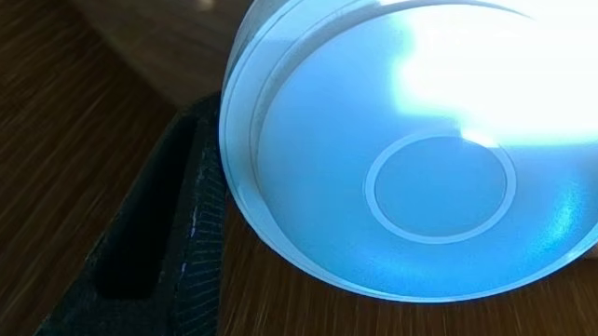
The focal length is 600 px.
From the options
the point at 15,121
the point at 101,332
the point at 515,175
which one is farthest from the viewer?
the point at 15,121

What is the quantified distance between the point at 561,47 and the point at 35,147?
118mm

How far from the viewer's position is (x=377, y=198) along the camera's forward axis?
96mm

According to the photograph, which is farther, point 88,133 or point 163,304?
point 88,133

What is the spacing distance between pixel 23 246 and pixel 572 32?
0.11 meters

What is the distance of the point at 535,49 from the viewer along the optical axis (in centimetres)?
8.1

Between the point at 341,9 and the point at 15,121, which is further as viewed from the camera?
the point at 15,121

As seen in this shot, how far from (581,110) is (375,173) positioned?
0.03 metres

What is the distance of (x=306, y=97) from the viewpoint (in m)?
0.09

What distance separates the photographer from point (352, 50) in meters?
0.08

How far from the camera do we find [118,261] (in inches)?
3.20

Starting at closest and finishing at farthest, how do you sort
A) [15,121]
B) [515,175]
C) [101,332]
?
[101,332]
[515,175]
[15,121]

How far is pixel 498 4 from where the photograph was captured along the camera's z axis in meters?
0.08

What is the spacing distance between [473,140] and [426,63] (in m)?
0.01

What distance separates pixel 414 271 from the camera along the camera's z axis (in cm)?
10.5

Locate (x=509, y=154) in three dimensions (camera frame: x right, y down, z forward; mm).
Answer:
(32, -2, 90)

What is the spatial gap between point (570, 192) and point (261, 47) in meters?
0.05

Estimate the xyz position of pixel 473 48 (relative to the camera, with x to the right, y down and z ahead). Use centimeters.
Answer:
(2.4, -1.7, 8.1)

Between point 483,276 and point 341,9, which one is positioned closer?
point 341,9

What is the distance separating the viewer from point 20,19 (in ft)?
0.51

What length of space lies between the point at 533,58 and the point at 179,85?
12.8 cm

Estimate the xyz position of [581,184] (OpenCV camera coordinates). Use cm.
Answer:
(4.5, 0.3, 9.3)

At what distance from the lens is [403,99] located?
0.09 metres
